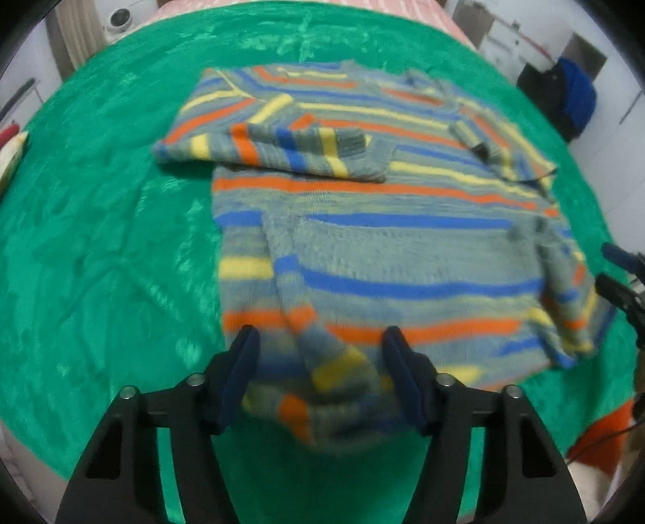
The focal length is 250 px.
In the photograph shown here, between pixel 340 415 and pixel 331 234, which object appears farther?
pixel 331 234

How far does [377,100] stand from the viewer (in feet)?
0.70

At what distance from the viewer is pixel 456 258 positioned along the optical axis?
13.6 cm

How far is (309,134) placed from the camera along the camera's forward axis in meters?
0.14

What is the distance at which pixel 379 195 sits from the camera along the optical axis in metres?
0.15

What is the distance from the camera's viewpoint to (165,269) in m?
0.13

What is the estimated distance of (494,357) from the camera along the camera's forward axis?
117 mm

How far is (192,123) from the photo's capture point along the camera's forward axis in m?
0.15

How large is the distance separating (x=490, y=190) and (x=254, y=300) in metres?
0.21

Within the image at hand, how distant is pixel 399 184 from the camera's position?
6.37 inches

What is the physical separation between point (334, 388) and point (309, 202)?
103mm

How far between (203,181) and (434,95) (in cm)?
29.0

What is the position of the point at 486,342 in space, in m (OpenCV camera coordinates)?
(0.097, 0.043, 0.116)

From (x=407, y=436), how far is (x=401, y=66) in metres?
0.45

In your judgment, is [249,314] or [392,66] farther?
[392,66]

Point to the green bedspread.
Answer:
(101, 242)

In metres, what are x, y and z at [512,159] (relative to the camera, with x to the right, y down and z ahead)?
(0.215, -0.120, 0.196)

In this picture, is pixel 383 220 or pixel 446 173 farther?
pixel 446 173
